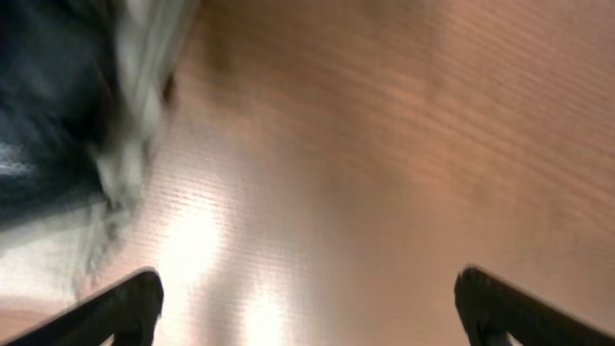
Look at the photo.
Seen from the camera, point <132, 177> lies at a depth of 0.183 m.
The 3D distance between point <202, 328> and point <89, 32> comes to 0.210 m.
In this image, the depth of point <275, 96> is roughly 0.201 m.
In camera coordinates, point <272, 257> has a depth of 0.231 m.
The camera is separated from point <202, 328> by 0.237 m.
